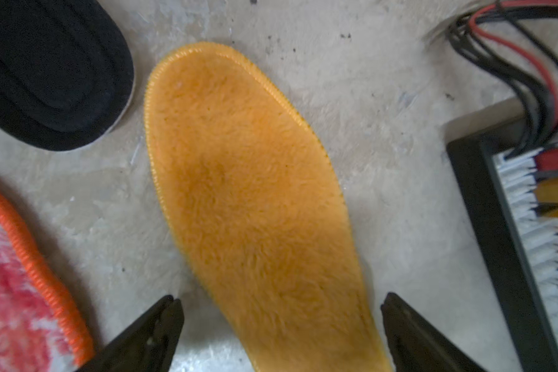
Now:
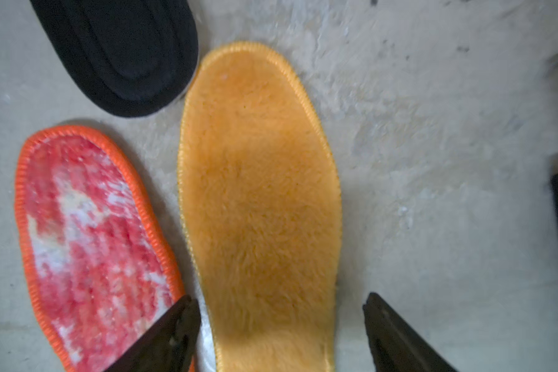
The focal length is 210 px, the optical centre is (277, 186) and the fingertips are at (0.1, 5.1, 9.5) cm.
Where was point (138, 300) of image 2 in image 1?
[30, 354]
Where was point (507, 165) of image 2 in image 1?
[405, 140]
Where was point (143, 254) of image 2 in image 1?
[28, 300]
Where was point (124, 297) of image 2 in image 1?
[12, 355]
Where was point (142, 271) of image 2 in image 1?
[30, 319]
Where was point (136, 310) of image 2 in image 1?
[29, 367]
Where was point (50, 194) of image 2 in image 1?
out of view
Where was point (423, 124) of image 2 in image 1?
[319, 113]
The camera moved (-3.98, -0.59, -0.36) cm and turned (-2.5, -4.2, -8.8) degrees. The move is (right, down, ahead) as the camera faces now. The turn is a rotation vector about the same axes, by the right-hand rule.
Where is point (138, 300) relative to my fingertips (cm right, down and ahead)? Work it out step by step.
Match in image 1: (30, 354)
Lens distortion: small
With the camera's turn undone = (30, 354) rotated by (2.5, 4.2, 8.8) degrees = (51, 293)
Shift in x = 51 - 138 = -87 px
Pixels from centre = 51 - 277 = -226 px
Depth = (focal length * move right - pixels from centre * move ahead) / shift = (210 * (-3.98) - (-226) * (-0.36)) / (-87) = (-835.8 - 81.36) / (-87) = -917.16 / (-87) = 10.5 cm
Right of the camera: about -7.0 cm
Down from the camera: about 5.3 cm
From the fingertips = (right, down, depth) - fingertips = (-7.0, 5.3, 10.5) - (0.1, 5.1, 9.5) = (-7.1, 0.2, 1.0) cm
Between the fingers? no
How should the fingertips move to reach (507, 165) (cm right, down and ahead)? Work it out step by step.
Match in image 1: (405, 140)
Lens distortion: small
With the camera's turn undone = (405, 140) rotated by (2.5, 4.2, 8.8) degrees = (435, 150)
Shift in x = 435 - 507 = -72 px
Pixels from centre = 435 - 277 = 158 px
Depth = (focal length * move right - pixels from centre * move ahead) / shift = (210 * (-3.98) - 158 * (-0.36)) / (-72) = (-835.8 - (-56.88)) / (-72) = -778.92 / (-72) = 10.8 cm
Right of the camera = (x - centre x) * depth / focal length = (507 - 277) * 10.8 / 210 = 11.8 cm
Down from the camera = (y - centre y) * depth / focal length = (165 - 186) * 10.8 / 210 = -1.1 cm
From the fingertips = (right, down, depth) - fingertips = (11.8, -1.1, 10.8) - (0.1, 5.1, 9.5) = (11.7, -6.2, 1.3) cm
Between the fingers? no
